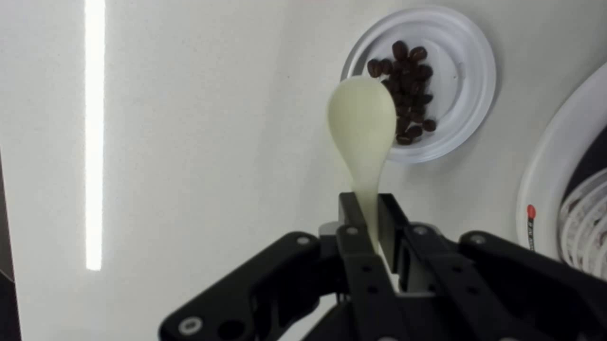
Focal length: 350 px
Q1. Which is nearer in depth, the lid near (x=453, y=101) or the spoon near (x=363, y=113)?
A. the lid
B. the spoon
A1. B

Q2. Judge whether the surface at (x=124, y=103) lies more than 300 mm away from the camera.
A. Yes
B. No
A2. B

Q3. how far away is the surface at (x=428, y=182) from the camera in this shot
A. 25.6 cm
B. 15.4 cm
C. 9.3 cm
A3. A

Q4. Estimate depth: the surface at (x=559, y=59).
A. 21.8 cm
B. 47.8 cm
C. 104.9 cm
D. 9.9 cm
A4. A

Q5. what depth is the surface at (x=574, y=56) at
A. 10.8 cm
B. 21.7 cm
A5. B

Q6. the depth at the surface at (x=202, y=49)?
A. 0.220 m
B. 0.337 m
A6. A

